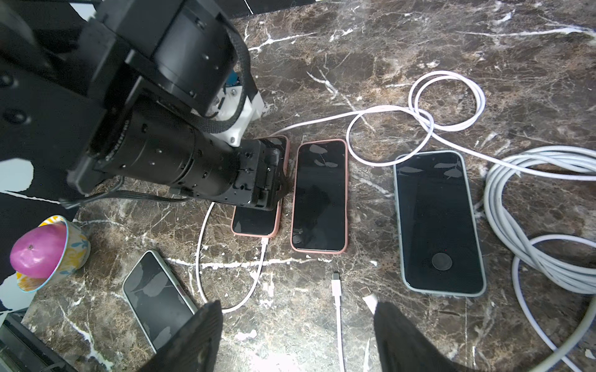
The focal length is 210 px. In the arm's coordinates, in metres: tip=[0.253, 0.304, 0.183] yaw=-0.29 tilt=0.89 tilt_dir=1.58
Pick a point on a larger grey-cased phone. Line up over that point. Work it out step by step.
Larger grey-cased phone: at (439, 222)
Going straight down, the gripper lands at: (345, 291)
Offset right in the image ~ 0.109 m
Offset up in the image ~ 0.068 m
Image right, in the arm's axes = (cos(yaw), sin(yaw)) = (cos(-0.29), sin(-0.29)) = (0.958, -0.286)
Image up, in the arm's axes = (-sin(yaw), cos(yaw)) = (0.286, 0.958)
Move = offset right * image right + offset up * image up = 0.109 * (0.958, -0.286) + 0.068 * (0.286, 0.958) = (0.124, 0.034) m
Target = tip + move = (0.253, 0.304) + (0.124, 0.034) = (0.377, 0.338) m
Distance to move = sqrt(0.124**2 + 0.034**2) = 0.129 m
Lined up to begin with (within 0.02 m)? 0.129 >= 0.02, so no
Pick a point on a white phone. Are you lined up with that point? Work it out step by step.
White phone: at (158, 296)
Going straight down, the gripper lands at: (345, 291)
Offset right in the image ~ -0.273 m
Offset up in the image ~ -0.013 m
Image right, in the arm's axes = (cos(yaw), sin(yaw)) = (cos(-0.29), sin(-0.29)) = (0.958, -0.286)
Image up, in the arm's axes = (-sin(yaw), cos(yaw)) = (0.286, 0.958)
Move = offset right * image right + offset up * image up = -0.273 * (0.958, -0.286) + (-0.013) * (0.286, 0.958) = (-0.265, 0.066) m
Target = tip + move = (0.253, 0.304) + (-0.265, 0.066) = (-0.012, 0.370) m
Distance to move = sqrt((-0.265)**2 + 0.066**2) = 0.273 m
Lined up (within 0.02 m)? 0.273 >= 0.02, so no
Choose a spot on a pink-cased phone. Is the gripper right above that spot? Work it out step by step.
Pink-cased phone: at (257, 222)
Going straight down, the gripper lands at: (345, 291)
Offset right in the image ~ -0.117 m
Offset up in the image ~ 0.083 m
Image right, in the arm's axes = (cos(yaw), sin(yaw)) = (cos(-0.29), sin(-0.29)) = (0.958, -0.286)
Image up, in the arm's axes = (-sin(yaw), cos(yaw)) = (0.286, 0.958)
Move = offset right * image right + offset up * image up = -0.117 * (0.958, -0.286) + 0.083 * (0.286, 0.958) = (-0.088, 0.113) m
Target = tip + move = (0.253, 0.304) + (-0.088, 0.113) = (0.165, 0.417) m
Distance to move = sqrt((-0.088)**2 + 0.113**2) = 0.143 m
Lined up (within 0.02 m)? 0.143 >= 0.02, so no
